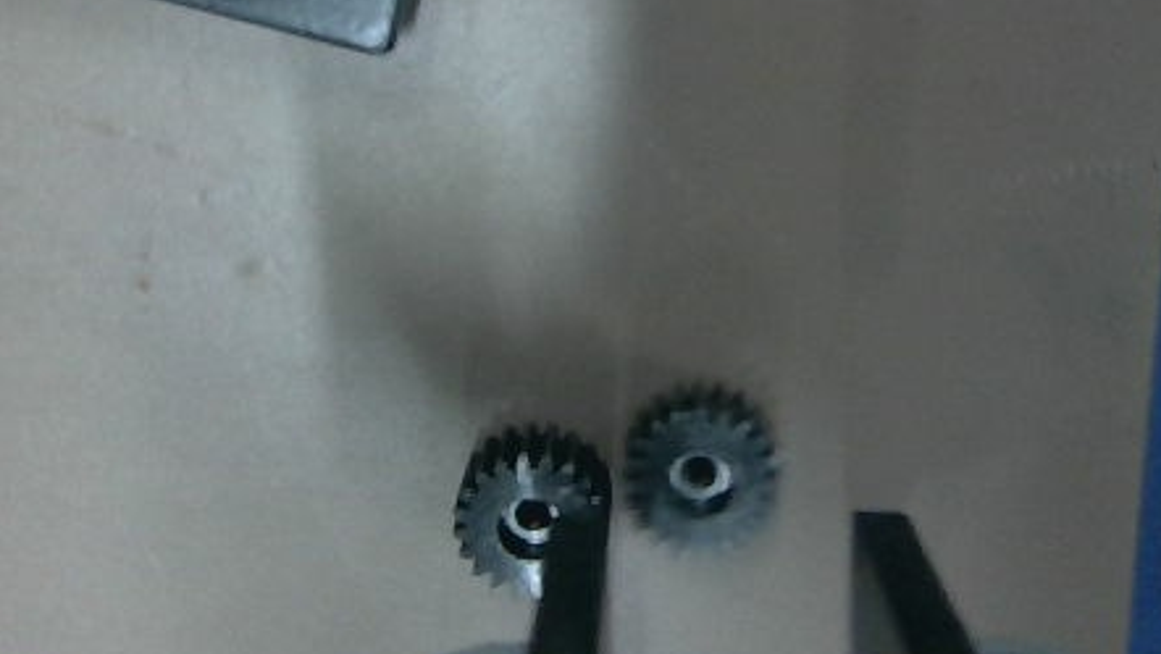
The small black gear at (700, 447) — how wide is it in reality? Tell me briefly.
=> About 21 mm across.
